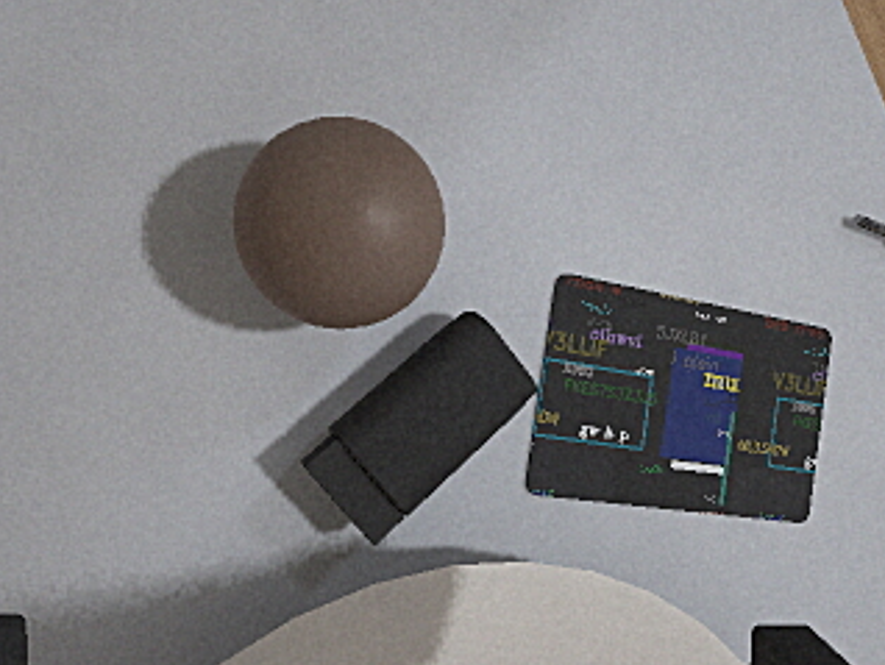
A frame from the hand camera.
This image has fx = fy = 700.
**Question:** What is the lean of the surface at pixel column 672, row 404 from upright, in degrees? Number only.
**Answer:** 90

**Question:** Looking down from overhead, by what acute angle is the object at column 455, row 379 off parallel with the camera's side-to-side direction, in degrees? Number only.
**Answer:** 40

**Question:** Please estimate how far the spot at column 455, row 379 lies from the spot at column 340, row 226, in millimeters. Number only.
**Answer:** 45

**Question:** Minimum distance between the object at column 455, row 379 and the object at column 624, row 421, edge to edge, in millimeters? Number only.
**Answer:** 7

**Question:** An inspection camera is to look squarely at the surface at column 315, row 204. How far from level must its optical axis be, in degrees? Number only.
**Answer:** 68

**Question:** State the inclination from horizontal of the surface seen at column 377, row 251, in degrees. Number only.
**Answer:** 23

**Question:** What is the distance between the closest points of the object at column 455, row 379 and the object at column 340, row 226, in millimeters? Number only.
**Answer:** 12

